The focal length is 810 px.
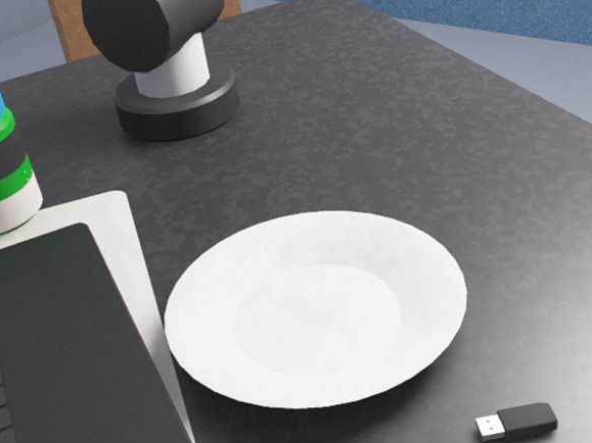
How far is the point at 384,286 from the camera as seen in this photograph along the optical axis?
21.07 inches

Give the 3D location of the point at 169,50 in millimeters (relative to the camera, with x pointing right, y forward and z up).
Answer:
(-109, 700, 147)

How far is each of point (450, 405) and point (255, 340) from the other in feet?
0.423

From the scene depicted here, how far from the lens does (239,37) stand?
953 millimetres

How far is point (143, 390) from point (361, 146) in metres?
0.318

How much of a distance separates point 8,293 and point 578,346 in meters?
0.379

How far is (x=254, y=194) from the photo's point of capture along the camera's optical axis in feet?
2.163

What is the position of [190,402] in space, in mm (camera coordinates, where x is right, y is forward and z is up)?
(-62, 475, -107)

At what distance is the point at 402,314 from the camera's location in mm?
509

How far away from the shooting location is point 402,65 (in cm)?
82.9

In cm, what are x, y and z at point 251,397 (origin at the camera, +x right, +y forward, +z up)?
(-2.5, 44.4, -9.7)

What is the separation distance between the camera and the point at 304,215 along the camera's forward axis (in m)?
0.586

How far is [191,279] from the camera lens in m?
0.543

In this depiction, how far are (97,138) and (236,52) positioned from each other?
0.213m

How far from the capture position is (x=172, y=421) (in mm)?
448

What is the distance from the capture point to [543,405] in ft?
1.409
